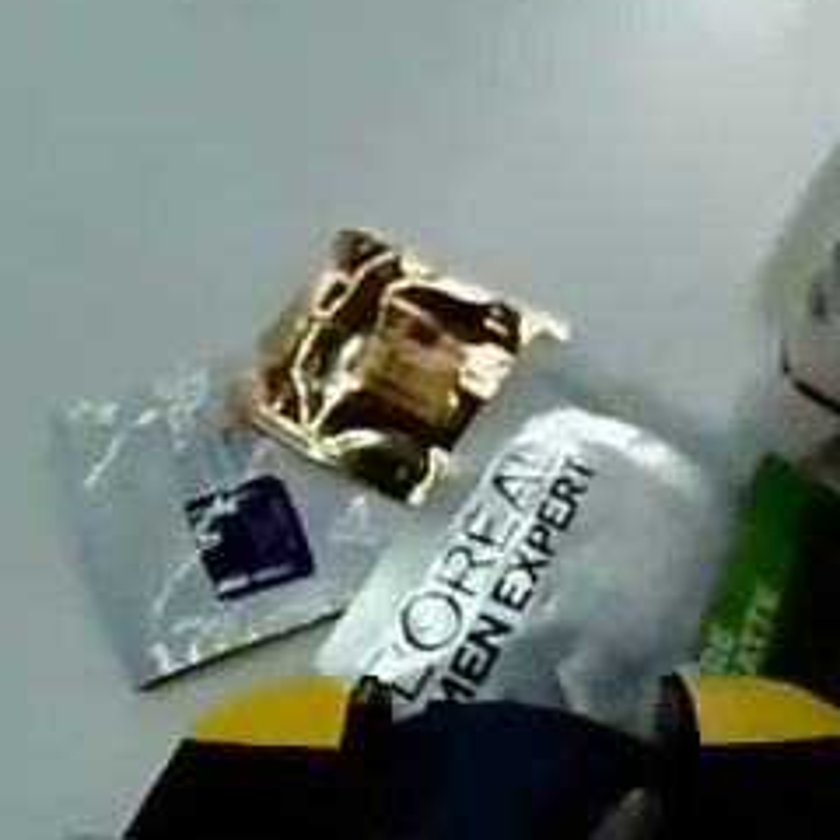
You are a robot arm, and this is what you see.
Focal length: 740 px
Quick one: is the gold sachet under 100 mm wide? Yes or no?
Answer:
yes
